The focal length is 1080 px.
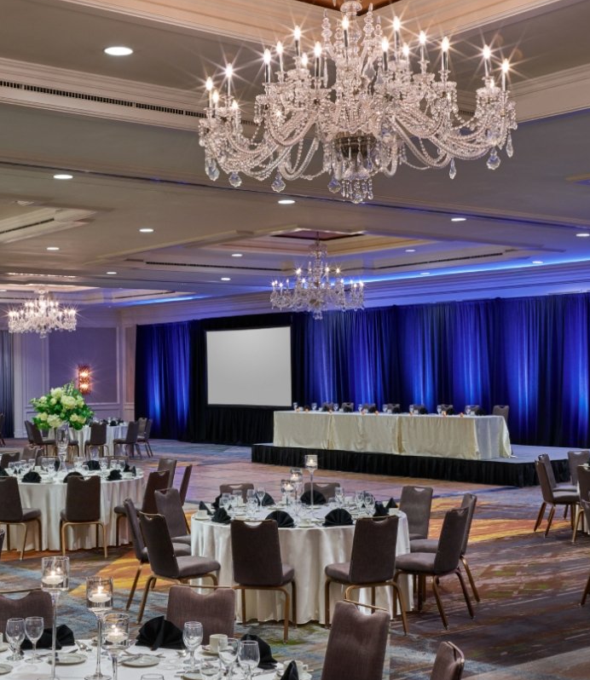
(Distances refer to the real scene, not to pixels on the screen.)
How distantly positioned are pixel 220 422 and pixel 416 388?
5.54 meters

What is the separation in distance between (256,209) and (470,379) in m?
10.8

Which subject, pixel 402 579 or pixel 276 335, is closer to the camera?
pixel 402 579

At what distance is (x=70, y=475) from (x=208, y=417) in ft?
48.7

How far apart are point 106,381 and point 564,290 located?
1250 centimetres

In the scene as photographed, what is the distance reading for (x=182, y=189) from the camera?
8672mm

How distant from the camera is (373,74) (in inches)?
196

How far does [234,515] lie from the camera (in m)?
7.74

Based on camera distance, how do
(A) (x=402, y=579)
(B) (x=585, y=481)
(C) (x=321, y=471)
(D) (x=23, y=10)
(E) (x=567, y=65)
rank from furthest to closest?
(C) (x=321, y=471)
(B) (x=585, y=481)
(A) (x=402, y=579)
(E) (x=567, y=65)
(D) (x=23, y=10)

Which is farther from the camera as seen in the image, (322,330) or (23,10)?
(322,330)

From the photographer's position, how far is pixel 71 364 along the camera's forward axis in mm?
25811

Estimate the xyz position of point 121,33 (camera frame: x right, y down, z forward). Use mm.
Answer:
(-828, -1461, 5162)

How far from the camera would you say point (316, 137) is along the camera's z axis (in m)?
4.44

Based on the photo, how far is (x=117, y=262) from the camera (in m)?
15.4

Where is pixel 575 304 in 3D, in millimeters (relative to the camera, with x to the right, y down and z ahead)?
(4761, -597, 18465)

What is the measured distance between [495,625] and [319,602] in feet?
3.98

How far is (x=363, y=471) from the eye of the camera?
18.0 metres

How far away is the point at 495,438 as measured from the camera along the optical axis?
1662cm

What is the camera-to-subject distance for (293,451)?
62.7 feet

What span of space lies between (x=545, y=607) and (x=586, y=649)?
1169 millimetres

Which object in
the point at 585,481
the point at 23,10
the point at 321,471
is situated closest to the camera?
the point at 23,10

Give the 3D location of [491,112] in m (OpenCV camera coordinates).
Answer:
(0.83, -0.96, 4.60)

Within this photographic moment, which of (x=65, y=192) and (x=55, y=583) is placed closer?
(x=55, y=583)
